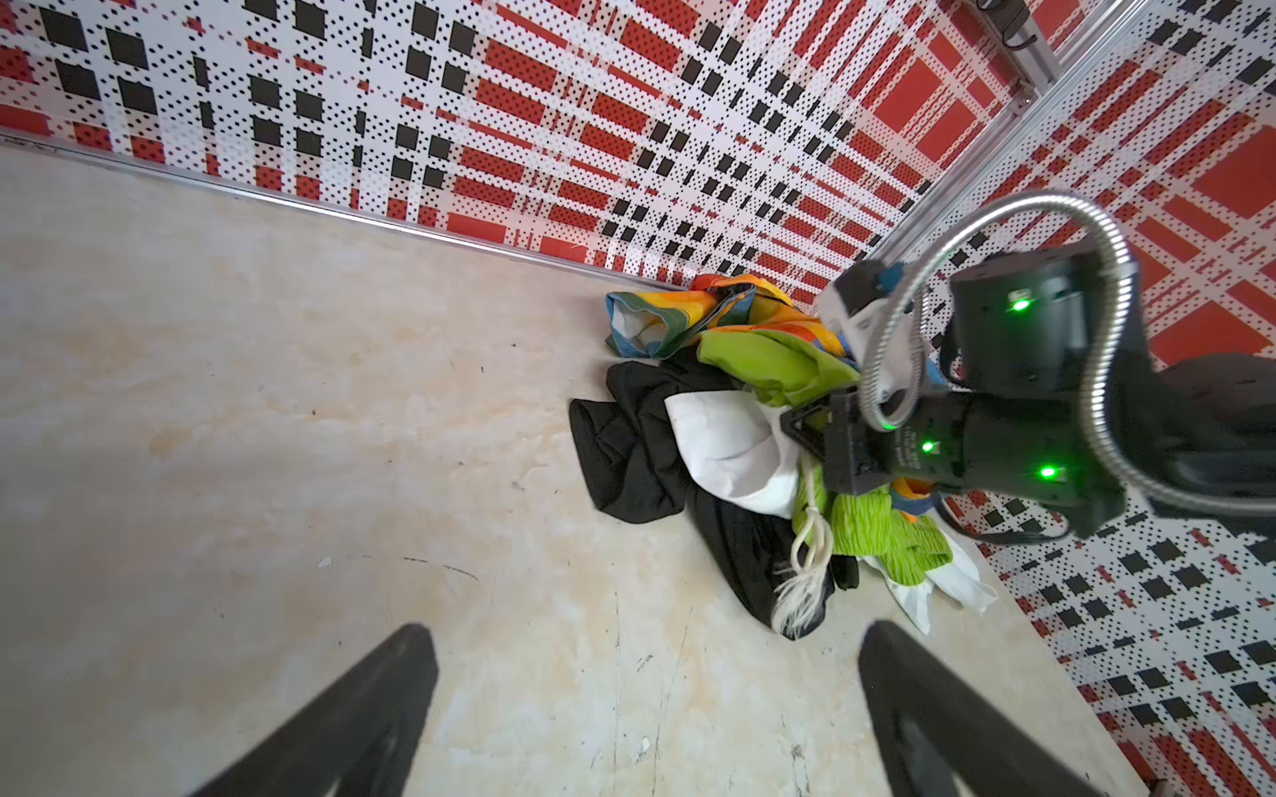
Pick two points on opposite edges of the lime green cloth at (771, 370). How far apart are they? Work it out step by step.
Real span ≈ 6.5 cm
Endpoints: (758, 396), (792, 335)
Span in the image = √((792 − 758)² + (396 − 335)²) = 70 px
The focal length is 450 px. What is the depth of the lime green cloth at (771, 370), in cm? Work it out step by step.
Depth = focal length × real span / span in the image = 450 × 6.5 / 70 = 41.8 cm
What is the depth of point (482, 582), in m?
0.297
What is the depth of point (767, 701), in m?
0.347
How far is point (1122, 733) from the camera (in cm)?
56.9
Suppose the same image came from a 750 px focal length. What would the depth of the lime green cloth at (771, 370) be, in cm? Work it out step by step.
Depth = focal length × real span / span in the image = 750 × 6.5 / 70 = 69.6 cm
